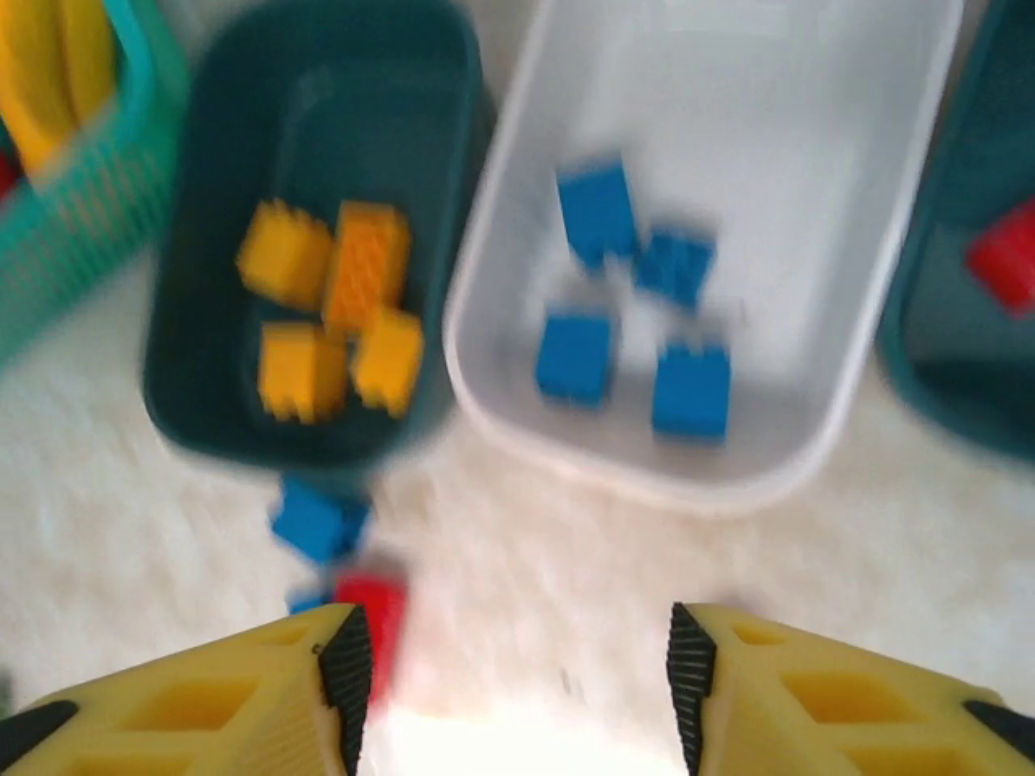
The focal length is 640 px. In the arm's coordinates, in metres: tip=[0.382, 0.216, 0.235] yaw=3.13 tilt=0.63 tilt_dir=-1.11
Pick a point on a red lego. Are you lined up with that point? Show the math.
Red lego: at (1000, 259)
Spot straight below the gripper: (663, 511)
Offset right in the image ≈ 0.141 m
Offset up in the image ≈ 0.107 m
Image right, in the arm's axes = (cos(yaw), sin(yaw)) = (cos(3.13), sin(3.13)) = (-1.000, 0.012)
Image up, in the arm's axes = (-sin(yaw), cos(yaw)) = (-0.012, -1.000)
Move = offset right * image right + offset up * image up = 0.141 * (-1.000, 0.012) + 0.107 * (-0.012, -1.000) = (-0.142, -0.105) m
New position = tip + move = (0.382, 0.216) + (-0.142, -0.105) = (0.240, 0.111) m
Distance to move = sqrt((-0.142)^2 + (-0.105)^2) = 0.177 m
Lined up (within 0.02 m)? 0.177 >= 0.02, so no
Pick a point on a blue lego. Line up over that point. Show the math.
Blue lego: at (691, 387)
Spot straight below the gripper: (663, 511)
Offset right in the image ≈ 0.016 m
Offset up in the image ≈ 0.056 m
Image right, in the arm's axes = (cos(yaw), sin(yaw)) = (cos(3.13), sin(3.13)) = (-1.000, 0.012)
Image up, in the arm's axes = (-sin(yaw), cos(yaw)) = (-0.012, -1.000)
Move = offset right * image right + offset up * image up = 0.016 * (-1.000, 0.012) + 0.056 * (-0.012, -1.000) = (-0.017, -0.056) m
New position = tip + move = (0.382, 0.216) + (-0.017, -0.056) = (0.365, 0.160) m
Distance to move = sqrt((-0.017)^2 + (-0.056)^2) = 0.059 m
Lined up before the move (within 0.02 m)? 0.059 >= 0.02, so no
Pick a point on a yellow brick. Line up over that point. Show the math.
Yellow brick: at (385, 367)
Spot straight below the gripper: (663, 511)
Offset right in the image ≈ -0.131 m
Offset up in the image ≈ 0.071 m
Image right, in the arm's axes = (cos(yaw), sin(yaw)) = (cos(3.13), sin(3.13)) = (-1.000, 0.012)
Image up, in the arm's axes = (-sin(yaw), cos(yaw)) = (-0.012, -1.000)
Move = offset right * image right + offset up * image up = -0.131 * (-1.000, 0.012) + 0.071 * (-0.012, -1.000) = (0.130, -0.073) m
New position = tip + move = (0.382, 0.216) + (0.130, -0.073) = (0.512, 0.143) m
Distance to move = sqrt(0.130^2 + (-0.073)^2) = 0.149 m
Lined up before the move (within 0.02 m)? 0.149 >= 0.02, so no
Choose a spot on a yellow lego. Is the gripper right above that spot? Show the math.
Yellow lego: at (372, 249)
Spot straight below the gripper: (663, 511)
Offset right in the image ≈ -0.145 m
Offset up in the image ≈ 0.136 m
Image right, in the arm's axes = (cos(yaw), sin(yaw)) = (cos(3.13), sin(3.13)) = (-1.000, 0.012)
Image up, in the arm's axes = (-sin(yaw), cos(yaw)) = (-0.012, -1.000)
Move = offset right * image right + offset up * image up = -0.145 * (-1.000, 0.012) + 0.136 * (-0.012, -1.000) = (0.143, -0.138) m
New position = tip + move = (0.382, 0.216) + (0.143, -0.138) = (0.525, 0.078) m
Distance to move = sqrt(0.143^2 + (-0.138)^2) = 0.199 m
Lined up (within 0.02 m)? 0.199 >= 0.02, so no
